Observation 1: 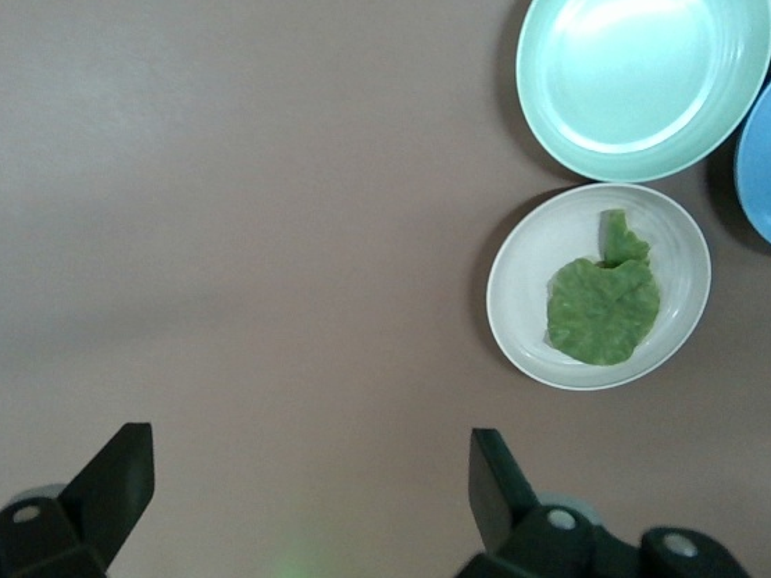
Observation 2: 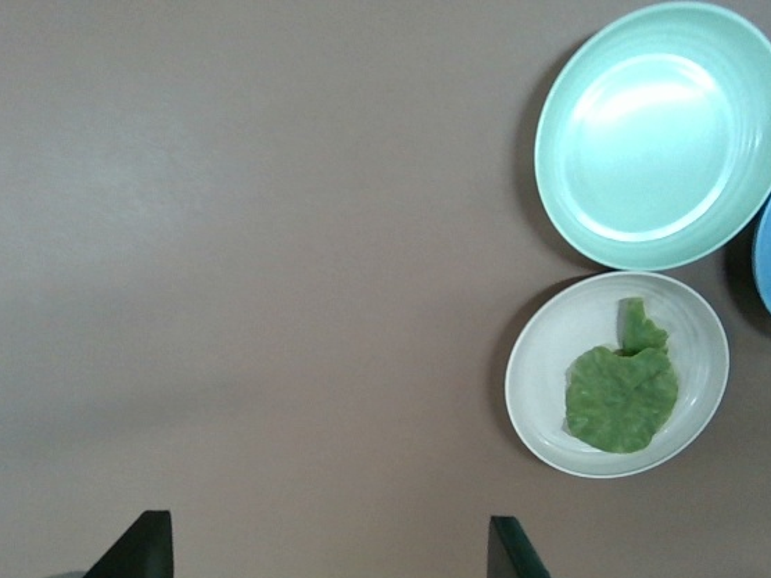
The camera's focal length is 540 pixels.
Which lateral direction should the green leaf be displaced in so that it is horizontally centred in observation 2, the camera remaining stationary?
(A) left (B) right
A
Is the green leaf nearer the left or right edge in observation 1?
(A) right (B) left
A
